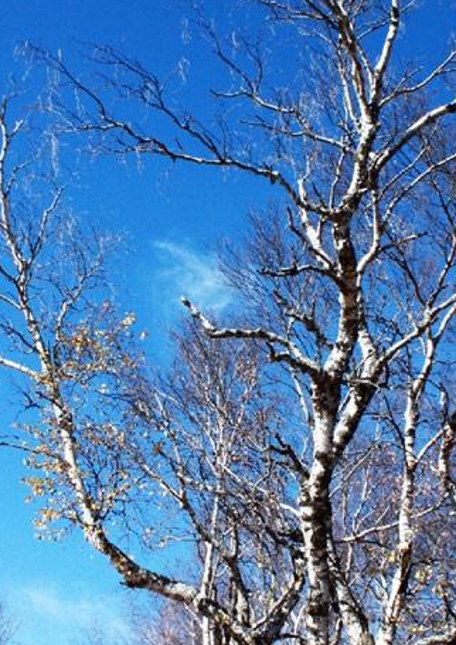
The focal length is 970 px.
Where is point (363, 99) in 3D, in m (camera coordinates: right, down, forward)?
(1.48, -2.42, 11.00)

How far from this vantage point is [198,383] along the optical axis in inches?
691

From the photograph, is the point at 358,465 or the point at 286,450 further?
the point at 358,465

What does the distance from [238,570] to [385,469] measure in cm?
645

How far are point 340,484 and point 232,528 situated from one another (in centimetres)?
200

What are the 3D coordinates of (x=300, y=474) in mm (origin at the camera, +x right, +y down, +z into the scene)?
(826, 1721, 10920)

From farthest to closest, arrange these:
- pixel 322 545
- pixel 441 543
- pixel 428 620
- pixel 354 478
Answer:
pixel 354 478 > pixel 441 543 > pixel 428 620 > pixel 322 545

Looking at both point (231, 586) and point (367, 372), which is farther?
point (231, 586)

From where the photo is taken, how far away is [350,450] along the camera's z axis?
1828cm

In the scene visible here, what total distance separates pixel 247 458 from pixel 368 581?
3007 mm

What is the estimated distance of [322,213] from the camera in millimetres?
9893

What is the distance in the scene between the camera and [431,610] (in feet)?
40.9

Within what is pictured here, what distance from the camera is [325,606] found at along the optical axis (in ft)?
31.9

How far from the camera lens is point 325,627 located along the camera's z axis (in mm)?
9583

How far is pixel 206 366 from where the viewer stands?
701 inches

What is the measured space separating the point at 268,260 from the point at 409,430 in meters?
3.93

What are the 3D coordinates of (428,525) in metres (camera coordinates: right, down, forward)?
(2.65, 2.68, 12.76)

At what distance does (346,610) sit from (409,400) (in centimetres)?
286

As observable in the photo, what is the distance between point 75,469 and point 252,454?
5.56 m

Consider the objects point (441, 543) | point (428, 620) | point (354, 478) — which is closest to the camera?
point (428, 620)

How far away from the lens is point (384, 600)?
11.6m

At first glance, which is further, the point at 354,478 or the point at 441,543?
the point at 354,478

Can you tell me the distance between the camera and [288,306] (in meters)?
10.9
